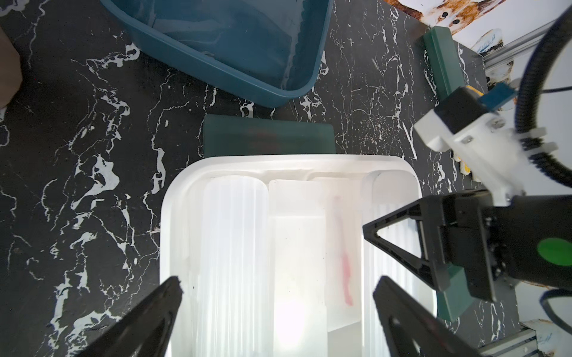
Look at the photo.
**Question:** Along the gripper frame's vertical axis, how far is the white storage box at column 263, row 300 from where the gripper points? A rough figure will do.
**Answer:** Down 126 millimeters

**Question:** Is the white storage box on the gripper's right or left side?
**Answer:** Left

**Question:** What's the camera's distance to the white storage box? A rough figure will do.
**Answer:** Roughly 218 millimeters

